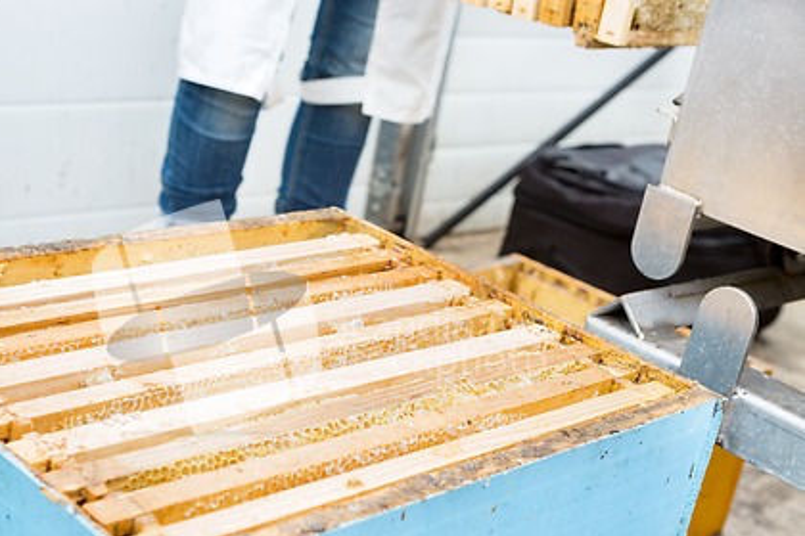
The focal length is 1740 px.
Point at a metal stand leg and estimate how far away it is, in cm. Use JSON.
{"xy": [541, 148], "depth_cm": 271.1}
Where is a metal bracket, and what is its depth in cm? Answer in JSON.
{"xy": [721, 339], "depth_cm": 154.4}
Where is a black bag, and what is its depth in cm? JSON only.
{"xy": [604, 219], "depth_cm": 240.5}
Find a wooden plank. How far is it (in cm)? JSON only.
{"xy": [183, 345], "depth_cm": 148.5}
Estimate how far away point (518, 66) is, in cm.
286.2
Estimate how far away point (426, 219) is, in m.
2.905
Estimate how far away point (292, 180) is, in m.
2.175
